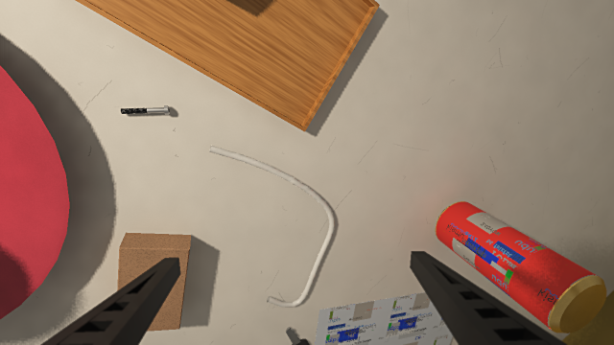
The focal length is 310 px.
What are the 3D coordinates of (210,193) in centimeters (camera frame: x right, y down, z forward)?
(-7.9, 1.7, 25.0)

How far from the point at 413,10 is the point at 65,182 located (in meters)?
0.28

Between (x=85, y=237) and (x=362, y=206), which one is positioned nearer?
(x=85, y=237)

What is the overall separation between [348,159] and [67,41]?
0.22 metres

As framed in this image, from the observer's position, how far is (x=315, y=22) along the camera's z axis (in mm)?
225

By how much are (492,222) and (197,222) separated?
270mm

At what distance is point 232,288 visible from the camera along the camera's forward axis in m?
0.29

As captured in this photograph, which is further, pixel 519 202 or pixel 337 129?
pixel 519 202

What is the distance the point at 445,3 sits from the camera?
0.25 metres

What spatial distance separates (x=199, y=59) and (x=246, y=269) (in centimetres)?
18.5

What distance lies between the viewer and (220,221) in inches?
10.28

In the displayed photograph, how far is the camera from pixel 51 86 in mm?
194

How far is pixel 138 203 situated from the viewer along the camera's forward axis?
0.773 ft

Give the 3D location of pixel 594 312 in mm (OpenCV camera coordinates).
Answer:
(219, 107, 233)

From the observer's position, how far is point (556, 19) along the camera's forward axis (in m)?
0.29

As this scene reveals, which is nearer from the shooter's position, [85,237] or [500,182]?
[85,237]

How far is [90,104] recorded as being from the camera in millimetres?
204

